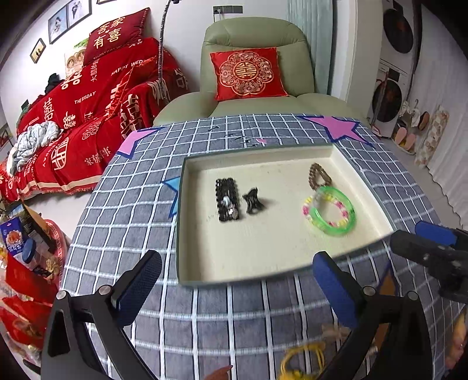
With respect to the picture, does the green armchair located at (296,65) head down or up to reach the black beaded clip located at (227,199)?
down
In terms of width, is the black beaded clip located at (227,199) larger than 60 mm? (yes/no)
no
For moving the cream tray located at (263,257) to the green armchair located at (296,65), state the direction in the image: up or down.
up
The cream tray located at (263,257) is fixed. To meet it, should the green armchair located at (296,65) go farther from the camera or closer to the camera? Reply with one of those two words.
closer
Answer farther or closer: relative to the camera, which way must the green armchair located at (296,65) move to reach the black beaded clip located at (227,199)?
closer
